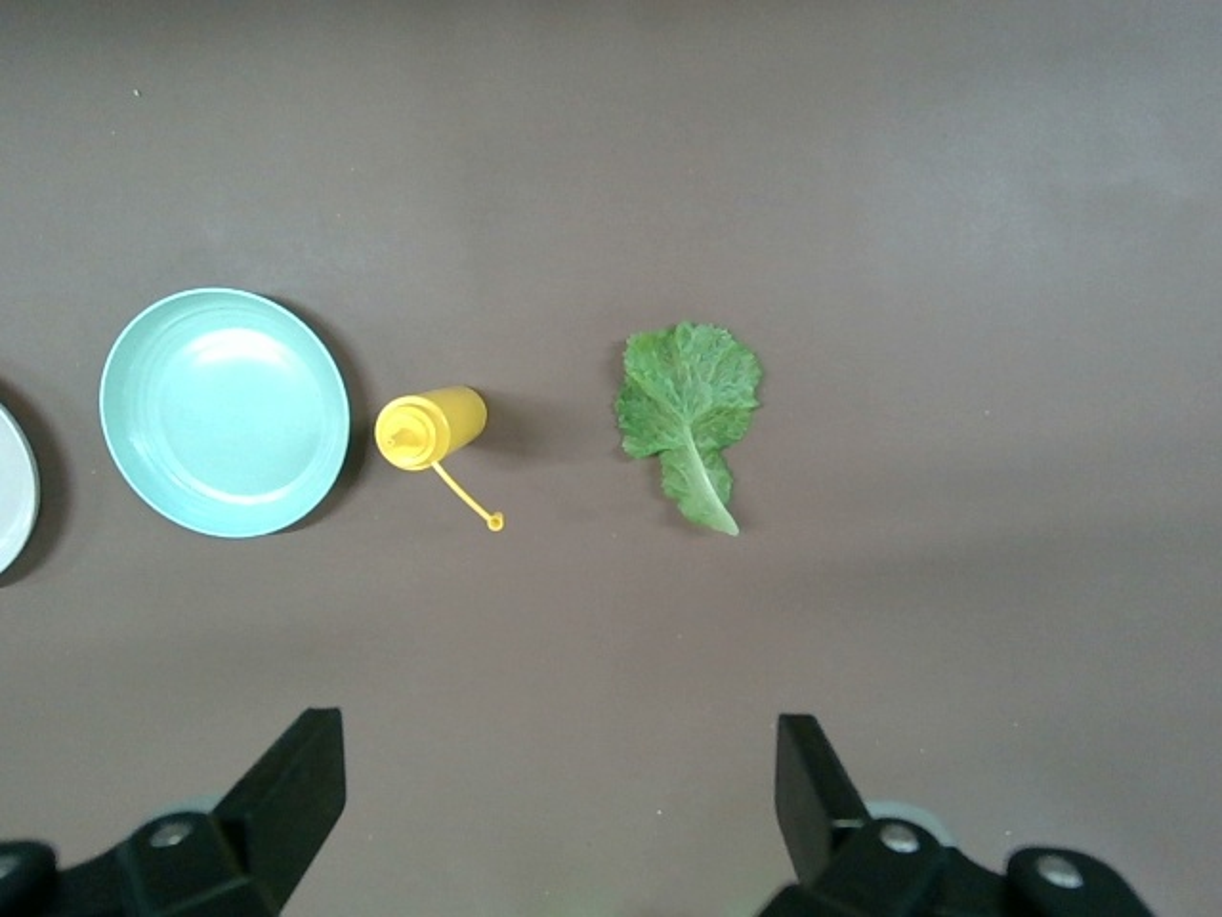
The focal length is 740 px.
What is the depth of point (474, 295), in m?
0.590
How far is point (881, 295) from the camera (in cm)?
58.7
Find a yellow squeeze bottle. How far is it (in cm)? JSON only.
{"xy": [422, 428], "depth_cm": 45.6}
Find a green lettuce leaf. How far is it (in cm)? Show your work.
Pixel: (684, 405)
Opposite edges: (672, 500), (698, 326)
Size in the image = √((698 − 672)² + (500 − 326)²) = 176 px
True size ≈ 14.0 cm
Depth = focal length × true size ÷ size in the image = 740 × 14.0 ÷ 176 = 58.9 cm
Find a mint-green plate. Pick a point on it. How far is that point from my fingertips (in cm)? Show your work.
Where the fingertips would meet: at (566, 731), depth ≈ 16.4 cm
Mint-green plate: at (222, 402), depth ≈ 60.0 cm
Ahead = object depth − fingertip depth = 60.0 − 16.4 = 43.6 cm
Right of the fingertips ≈ -31.0 cm
Down from the fingertips ≈ -10.9 cm
Distance = √(ahead² + right² + down²) = √(43.6² + (-31.0)² + (-10.9)²) = 54.6 cm
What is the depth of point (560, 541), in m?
0.625
